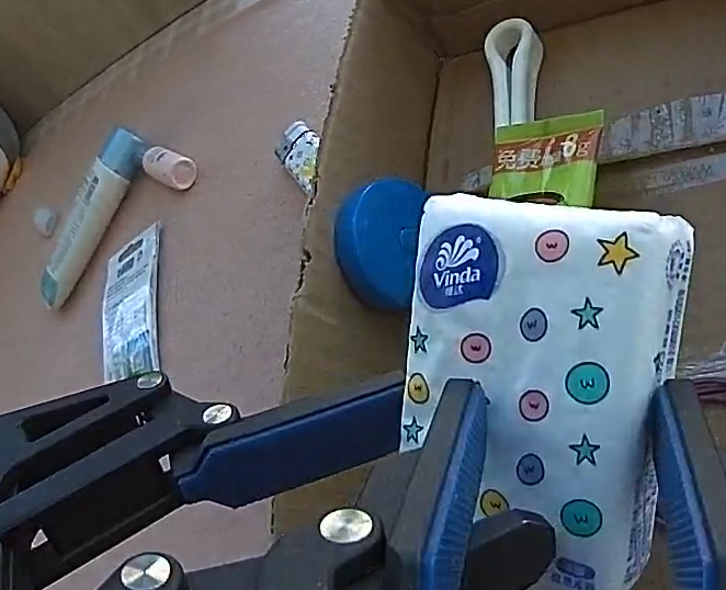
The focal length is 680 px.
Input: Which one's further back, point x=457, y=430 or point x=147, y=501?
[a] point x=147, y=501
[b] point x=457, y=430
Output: [a] point x=147, y=501
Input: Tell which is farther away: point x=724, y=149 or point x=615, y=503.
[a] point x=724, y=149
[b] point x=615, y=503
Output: [a] point x=724, y=149
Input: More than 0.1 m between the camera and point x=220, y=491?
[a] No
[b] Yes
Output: [b] Yes
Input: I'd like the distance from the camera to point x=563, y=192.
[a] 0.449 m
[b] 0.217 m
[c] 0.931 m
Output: [b] 0.217 m
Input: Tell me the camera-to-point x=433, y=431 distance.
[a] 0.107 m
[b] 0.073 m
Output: [a] 0.107 m
